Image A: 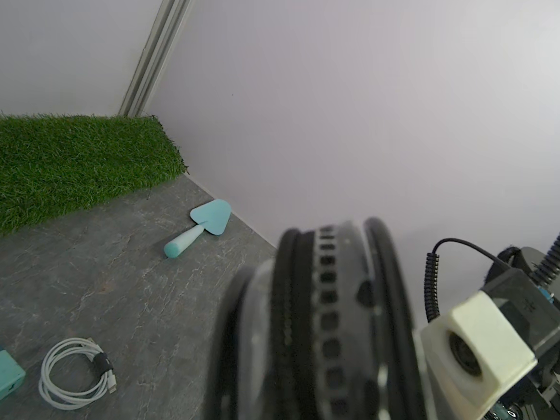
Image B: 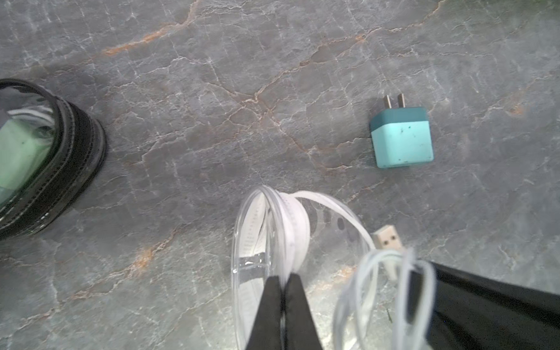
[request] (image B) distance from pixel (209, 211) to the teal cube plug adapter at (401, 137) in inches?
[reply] 6.6 inches
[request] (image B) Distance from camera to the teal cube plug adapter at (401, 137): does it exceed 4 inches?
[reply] yes
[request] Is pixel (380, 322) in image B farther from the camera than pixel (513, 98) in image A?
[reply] no
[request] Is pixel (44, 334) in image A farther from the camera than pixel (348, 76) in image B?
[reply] yes
